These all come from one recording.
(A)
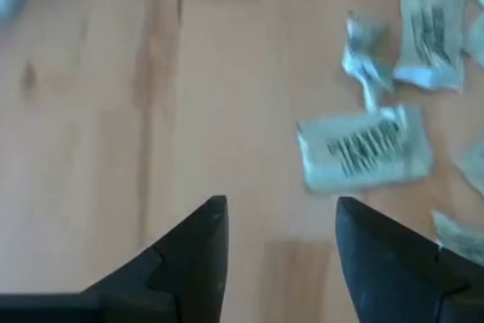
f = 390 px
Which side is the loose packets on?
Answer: Right.
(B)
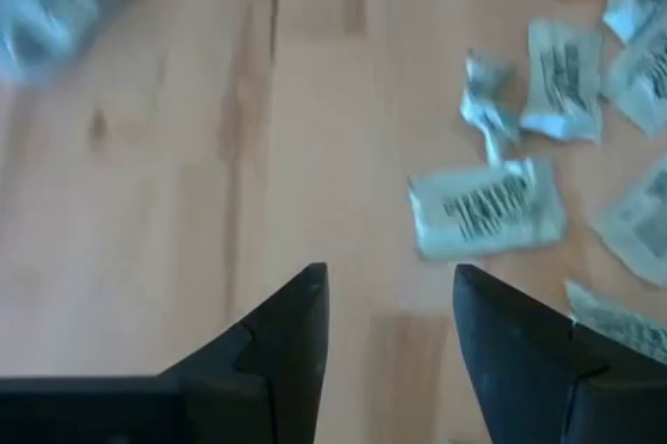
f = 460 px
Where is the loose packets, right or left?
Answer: Right.
